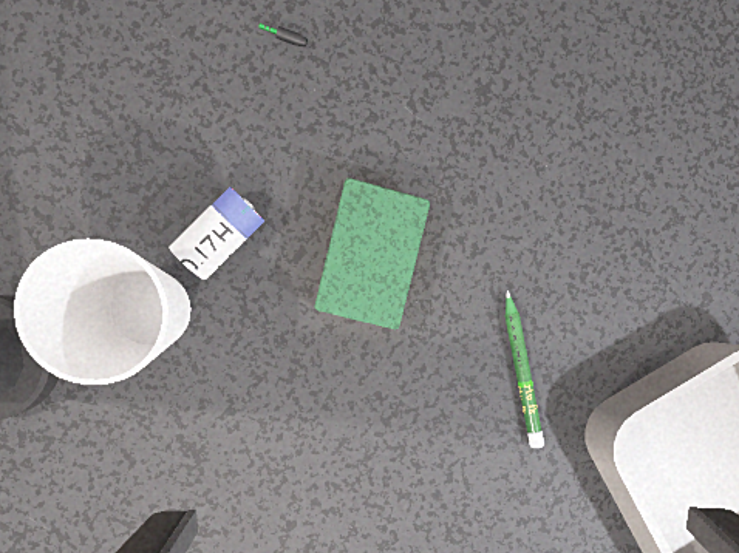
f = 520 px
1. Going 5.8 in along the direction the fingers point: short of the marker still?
yes
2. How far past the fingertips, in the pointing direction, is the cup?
11.3 in
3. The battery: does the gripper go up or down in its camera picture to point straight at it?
up
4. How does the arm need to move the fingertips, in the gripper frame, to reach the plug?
left: 3.2 in, up: 7.0 in, forward: 13.4 in
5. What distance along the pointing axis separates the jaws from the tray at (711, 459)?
12.8 in
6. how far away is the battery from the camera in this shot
14.2 in
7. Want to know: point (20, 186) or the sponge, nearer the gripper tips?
the sponge
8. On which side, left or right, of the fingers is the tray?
right
